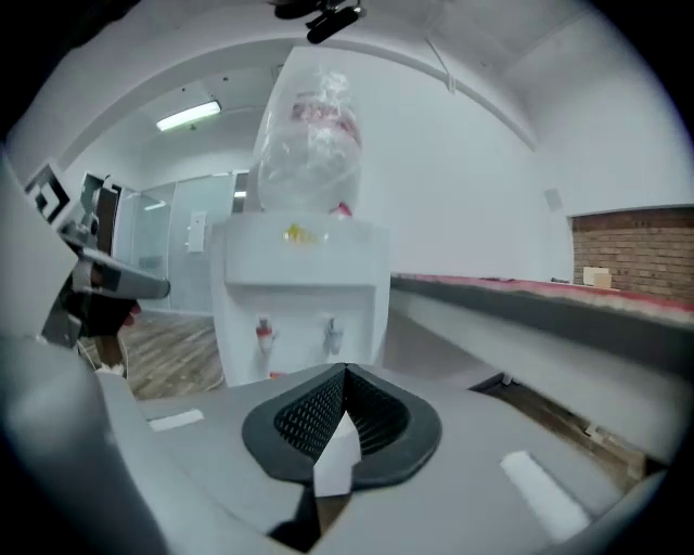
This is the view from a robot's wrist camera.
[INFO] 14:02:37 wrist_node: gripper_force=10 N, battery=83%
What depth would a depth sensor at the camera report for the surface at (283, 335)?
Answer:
The surface at (283, 335) lies at roughly 26.4 centimeters from the camera.
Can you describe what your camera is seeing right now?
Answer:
A white water dispenser topped with a large clear bottle stands in a white-walled room, with a long red-edged surface to the right, glass partitions to the left and a gripper in the foreground.
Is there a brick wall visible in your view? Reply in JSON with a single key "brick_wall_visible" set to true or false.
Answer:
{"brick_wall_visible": true}
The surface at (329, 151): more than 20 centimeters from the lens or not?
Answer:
yep
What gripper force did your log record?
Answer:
The log recorded a gripper force of 10 N.
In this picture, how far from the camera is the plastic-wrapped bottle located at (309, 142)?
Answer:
In camera coordinates, the plastic-wrapped bottle located at (309, 142) has a depth of 26.2 centimeters.
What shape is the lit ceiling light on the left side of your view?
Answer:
It is a long, narrow rectangle.
